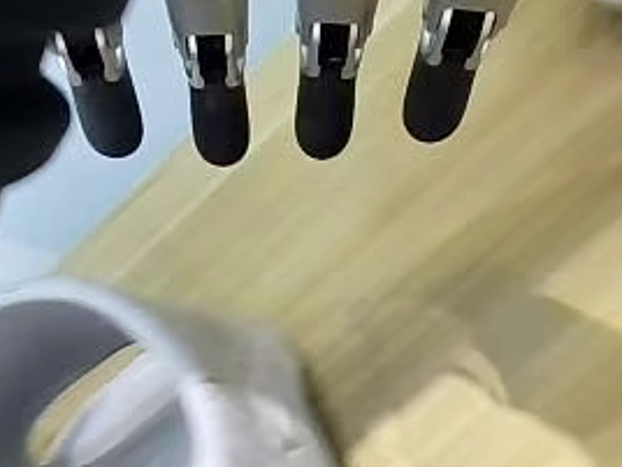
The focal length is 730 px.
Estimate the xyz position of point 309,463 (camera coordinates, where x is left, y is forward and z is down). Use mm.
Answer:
(0, 180, 58)

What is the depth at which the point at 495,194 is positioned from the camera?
244 mm

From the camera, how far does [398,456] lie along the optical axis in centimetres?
19.3

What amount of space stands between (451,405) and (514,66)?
15.8 cm

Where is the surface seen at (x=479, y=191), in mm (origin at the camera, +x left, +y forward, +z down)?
(-57, 250, -14)

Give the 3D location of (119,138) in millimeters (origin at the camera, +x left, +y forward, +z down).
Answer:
(45, 171, -22)

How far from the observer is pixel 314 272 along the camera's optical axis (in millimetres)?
290

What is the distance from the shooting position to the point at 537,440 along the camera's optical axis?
16.6 centimetres

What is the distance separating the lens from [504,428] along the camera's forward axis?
0.577ft

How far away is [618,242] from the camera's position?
19.1cm

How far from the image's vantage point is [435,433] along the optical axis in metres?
0.19

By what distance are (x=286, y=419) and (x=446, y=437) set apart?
42mm

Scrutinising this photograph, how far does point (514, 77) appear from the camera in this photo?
0.29m

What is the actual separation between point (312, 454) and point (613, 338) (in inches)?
3.08

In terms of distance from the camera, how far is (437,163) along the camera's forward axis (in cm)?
28.7
